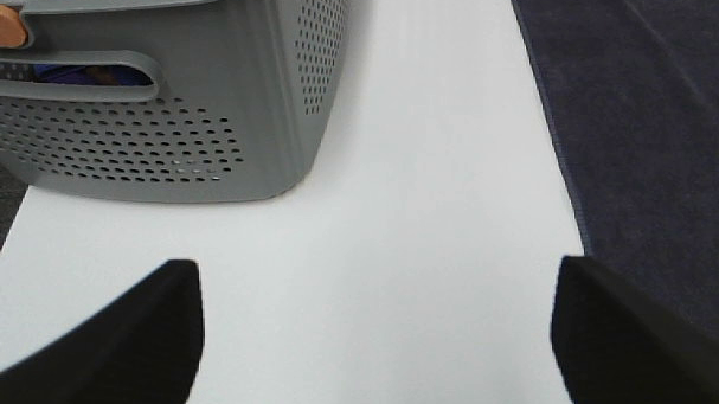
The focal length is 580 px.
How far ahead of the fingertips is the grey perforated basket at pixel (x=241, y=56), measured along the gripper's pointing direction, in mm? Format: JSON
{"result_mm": 218}
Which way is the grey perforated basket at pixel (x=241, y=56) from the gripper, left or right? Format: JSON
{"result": "left"}
